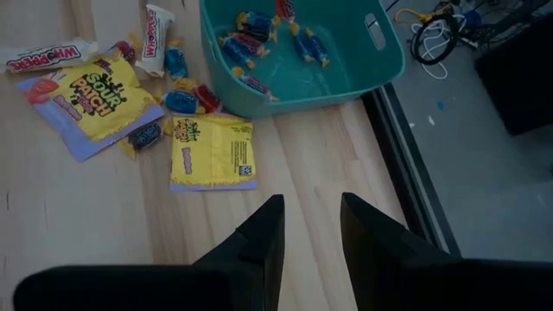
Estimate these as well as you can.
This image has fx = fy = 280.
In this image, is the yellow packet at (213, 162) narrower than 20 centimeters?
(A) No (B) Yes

B

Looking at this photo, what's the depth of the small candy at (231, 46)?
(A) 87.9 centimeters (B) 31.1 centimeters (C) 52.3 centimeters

B

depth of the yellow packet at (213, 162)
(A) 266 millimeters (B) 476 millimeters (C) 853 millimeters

A

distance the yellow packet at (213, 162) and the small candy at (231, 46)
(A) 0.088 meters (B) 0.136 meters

B

